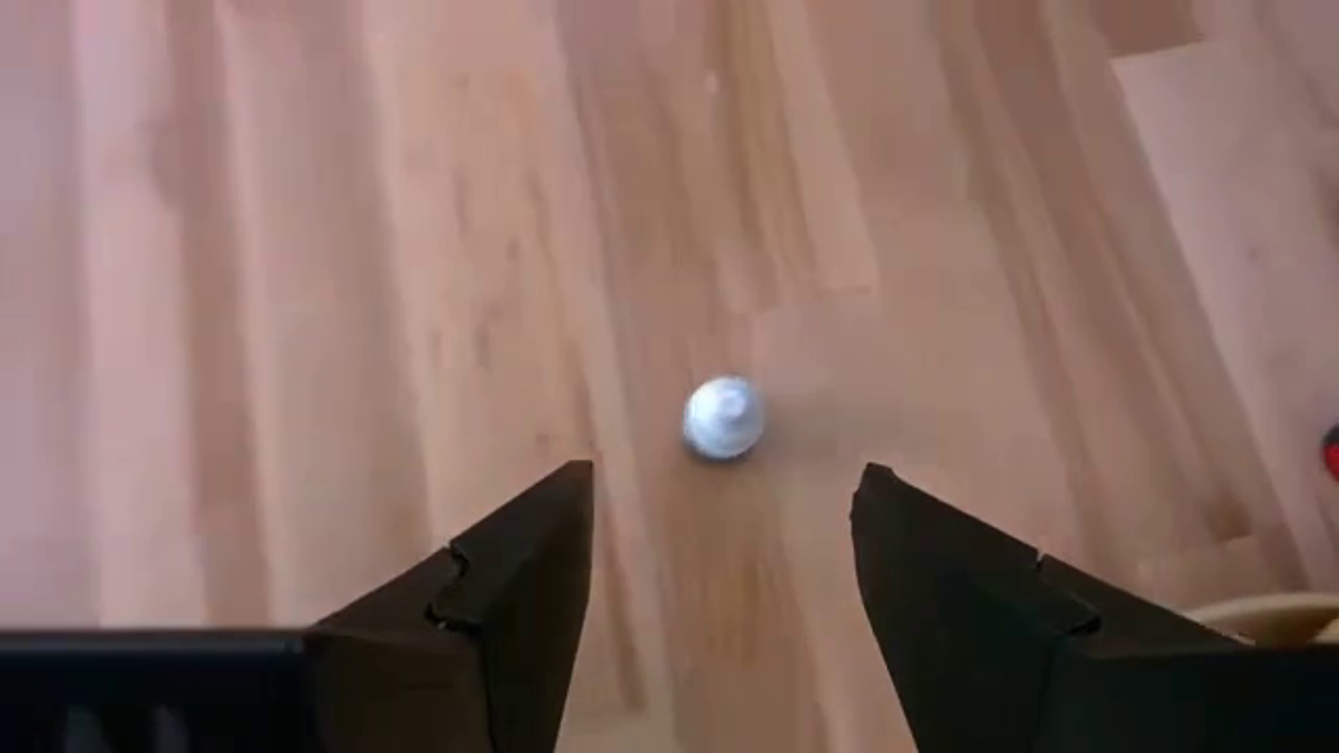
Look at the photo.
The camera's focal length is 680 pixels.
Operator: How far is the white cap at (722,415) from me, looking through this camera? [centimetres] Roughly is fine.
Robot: 14 cm
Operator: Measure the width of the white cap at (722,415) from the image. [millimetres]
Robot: 17 mm
